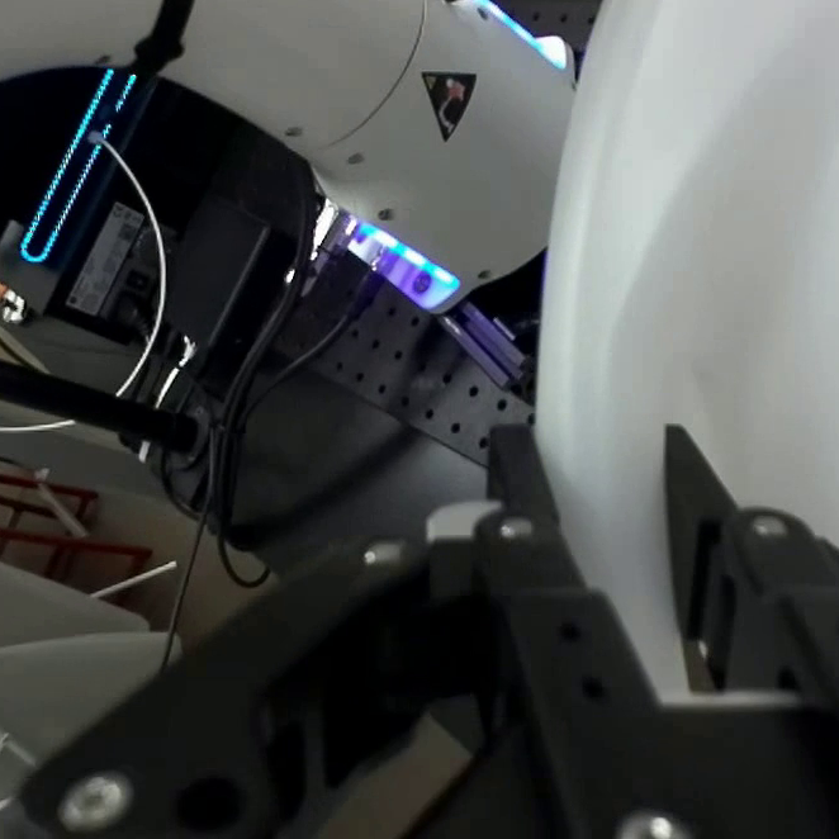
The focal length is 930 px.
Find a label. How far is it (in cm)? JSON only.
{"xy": [124, 222], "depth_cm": 82.1}
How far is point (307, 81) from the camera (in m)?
0.438
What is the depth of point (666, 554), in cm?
15.3
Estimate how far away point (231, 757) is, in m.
0.087
